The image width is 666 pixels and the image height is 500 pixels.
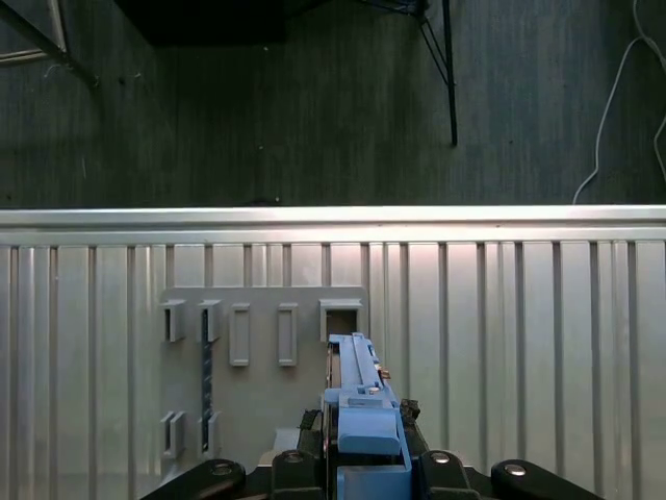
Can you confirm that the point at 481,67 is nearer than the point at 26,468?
No

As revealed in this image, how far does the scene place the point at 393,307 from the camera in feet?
1.381

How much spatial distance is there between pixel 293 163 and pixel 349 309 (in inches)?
37.06

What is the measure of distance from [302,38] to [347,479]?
4.458 feet

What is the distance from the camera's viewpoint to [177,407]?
406 mm

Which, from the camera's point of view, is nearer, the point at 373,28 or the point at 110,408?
the point at 110,408

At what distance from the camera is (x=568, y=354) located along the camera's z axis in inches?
16.65

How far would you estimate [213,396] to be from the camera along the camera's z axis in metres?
0.406

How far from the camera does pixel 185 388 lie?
0.406 metres

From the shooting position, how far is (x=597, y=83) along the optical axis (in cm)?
127.1

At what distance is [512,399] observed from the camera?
422 millimetres

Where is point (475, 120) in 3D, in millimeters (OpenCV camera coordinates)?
(439, -415, 1258)

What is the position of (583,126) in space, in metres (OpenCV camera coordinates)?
(0.781, -0.401, 1.266)

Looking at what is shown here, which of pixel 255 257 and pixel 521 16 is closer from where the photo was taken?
pixel 255 257

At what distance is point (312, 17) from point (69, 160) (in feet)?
2.827

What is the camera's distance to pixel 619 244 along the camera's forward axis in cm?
42.5

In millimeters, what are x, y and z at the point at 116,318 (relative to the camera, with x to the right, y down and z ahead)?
(-218, 63, 414)

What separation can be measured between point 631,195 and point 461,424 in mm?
1218

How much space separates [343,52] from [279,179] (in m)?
0.439

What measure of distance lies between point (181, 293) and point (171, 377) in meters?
0.084

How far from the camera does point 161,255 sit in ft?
1.367
